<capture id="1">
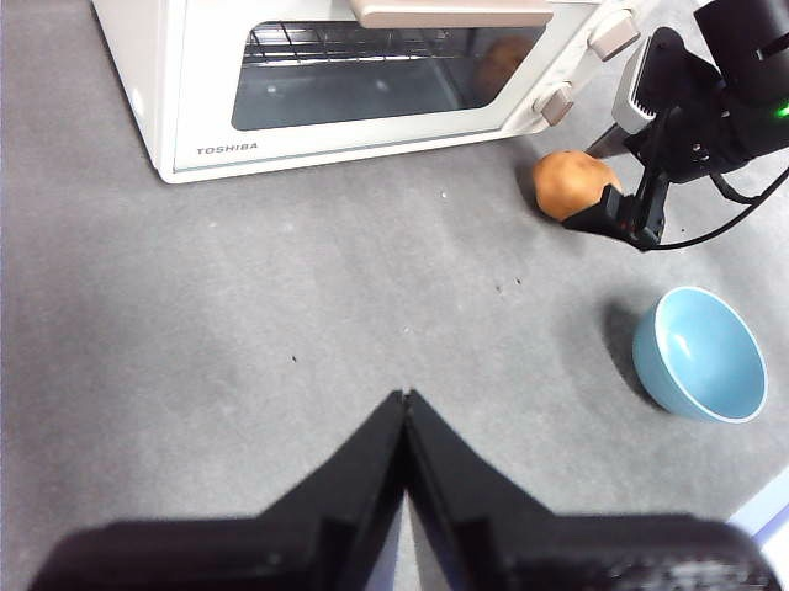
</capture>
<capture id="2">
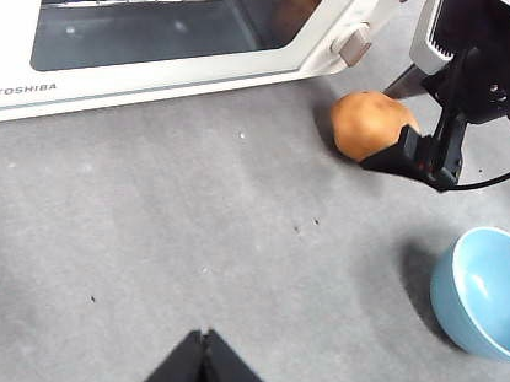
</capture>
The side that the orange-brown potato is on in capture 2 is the right.
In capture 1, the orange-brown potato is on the right.
